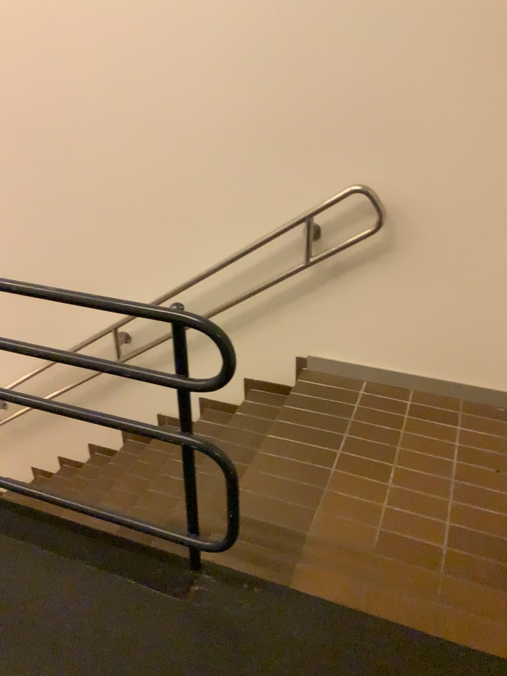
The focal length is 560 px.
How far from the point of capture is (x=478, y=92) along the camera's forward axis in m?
1.87

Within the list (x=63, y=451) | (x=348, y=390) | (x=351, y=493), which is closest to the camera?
(x=351, y=493)

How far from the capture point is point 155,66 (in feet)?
7.40

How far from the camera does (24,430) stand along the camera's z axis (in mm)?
3857

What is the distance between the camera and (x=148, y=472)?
114 inches

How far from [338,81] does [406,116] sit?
0.91ft

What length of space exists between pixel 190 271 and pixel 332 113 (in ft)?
3.30

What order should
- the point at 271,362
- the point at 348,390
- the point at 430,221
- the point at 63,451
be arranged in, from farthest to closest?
the point at 63,451
the point at 271,362
the point at 348,390
the point at 430,221

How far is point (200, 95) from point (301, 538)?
1.71 meters

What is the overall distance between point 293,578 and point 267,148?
5.19 ft

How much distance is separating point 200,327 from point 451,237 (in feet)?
4.36

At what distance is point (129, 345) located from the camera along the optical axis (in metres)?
2.86

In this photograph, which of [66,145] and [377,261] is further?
[66,145]

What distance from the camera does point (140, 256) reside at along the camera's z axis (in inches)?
108

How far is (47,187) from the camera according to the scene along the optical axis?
2.74 metres

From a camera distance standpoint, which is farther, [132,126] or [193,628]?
[132,126]

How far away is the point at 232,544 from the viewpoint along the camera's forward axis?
178cm

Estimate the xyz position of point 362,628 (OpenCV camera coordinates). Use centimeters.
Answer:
(30, 82, 154)

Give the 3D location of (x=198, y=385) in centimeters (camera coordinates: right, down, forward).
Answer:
(-13, 13, 132)

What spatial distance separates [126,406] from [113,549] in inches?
61.2

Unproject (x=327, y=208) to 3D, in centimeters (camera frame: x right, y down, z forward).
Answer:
(30, -49, 227)

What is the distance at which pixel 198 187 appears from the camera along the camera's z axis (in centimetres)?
243

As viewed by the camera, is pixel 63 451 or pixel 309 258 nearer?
pixel 309 258
